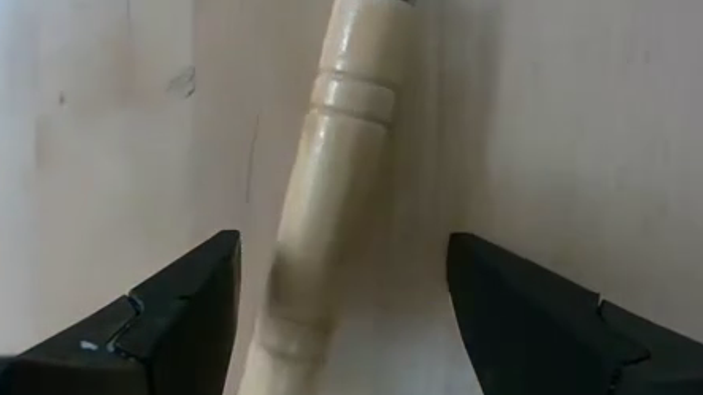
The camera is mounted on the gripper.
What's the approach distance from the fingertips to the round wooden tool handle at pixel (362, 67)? 0.007 m.
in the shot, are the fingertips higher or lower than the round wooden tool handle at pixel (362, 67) Lower.
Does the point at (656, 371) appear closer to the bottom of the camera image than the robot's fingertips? Yes.
